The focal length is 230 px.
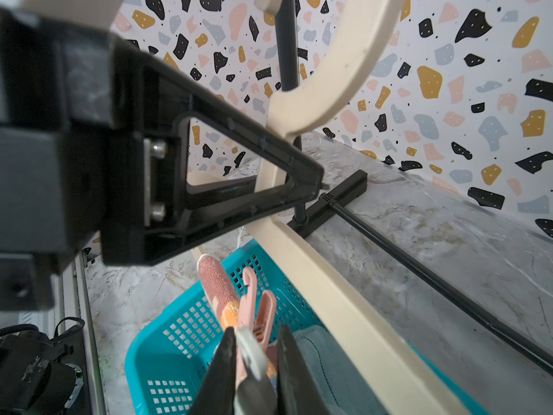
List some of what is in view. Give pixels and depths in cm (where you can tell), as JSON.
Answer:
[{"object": "white clothespin", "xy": [250, 353], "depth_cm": 7.8}, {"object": "pink clothespin", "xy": [250, 298]}, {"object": "pale blue towel", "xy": [318, 356], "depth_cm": 31.4}]

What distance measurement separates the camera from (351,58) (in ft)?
0.212

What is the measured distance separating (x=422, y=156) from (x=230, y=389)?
62.1 cm

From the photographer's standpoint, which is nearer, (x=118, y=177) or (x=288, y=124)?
(x=118, y=177)

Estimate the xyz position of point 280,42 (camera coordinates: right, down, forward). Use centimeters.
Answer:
(0.3, -16.9, 25.7)

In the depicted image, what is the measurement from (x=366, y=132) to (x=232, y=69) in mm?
386

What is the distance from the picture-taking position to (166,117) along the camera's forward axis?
0.070m

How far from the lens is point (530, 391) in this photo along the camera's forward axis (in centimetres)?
31.0

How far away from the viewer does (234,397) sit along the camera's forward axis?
6.1cm

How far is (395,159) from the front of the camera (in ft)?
1.998

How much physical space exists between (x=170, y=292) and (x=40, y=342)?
0.192 metres

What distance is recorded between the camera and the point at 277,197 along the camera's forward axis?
10.4 centimetres

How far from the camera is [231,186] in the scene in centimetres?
12.2

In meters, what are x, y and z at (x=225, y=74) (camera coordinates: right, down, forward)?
(-0.135, -0.323, 0.596)

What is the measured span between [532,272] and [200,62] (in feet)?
2.415

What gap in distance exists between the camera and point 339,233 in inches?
19.19

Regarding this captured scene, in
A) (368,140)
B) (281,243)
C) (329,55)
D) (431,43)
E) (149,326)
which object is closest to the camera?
(329,55)

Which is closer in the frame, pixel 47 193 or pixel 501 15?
pixel 47 193
